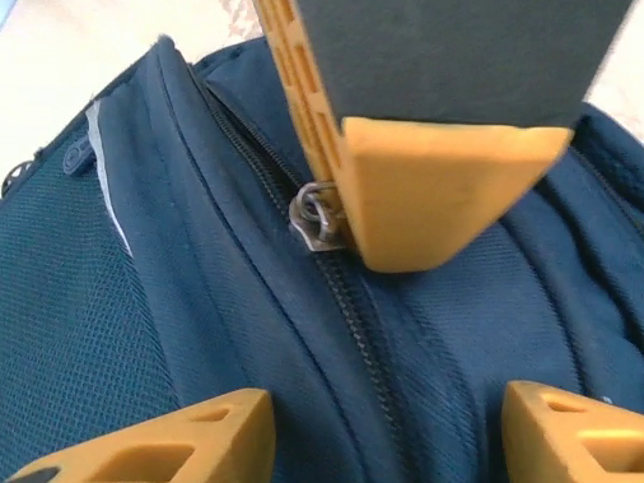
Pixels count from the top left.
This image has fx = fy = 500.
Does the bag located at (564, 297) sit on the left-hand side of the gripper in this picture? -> Nope.
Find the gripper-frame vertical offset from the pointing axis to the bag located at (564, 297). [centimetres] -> up 0.7
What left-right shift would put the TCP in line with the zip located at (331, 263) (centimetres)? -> left 1.1
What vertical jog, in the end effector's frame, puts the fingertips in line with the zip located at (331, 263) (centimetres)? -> up 2.1
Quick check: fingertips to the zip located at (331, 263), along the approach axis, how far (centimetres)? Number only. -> 1.8
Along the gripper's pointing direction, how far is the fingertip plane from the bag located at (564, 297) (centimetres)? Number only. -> 2.6
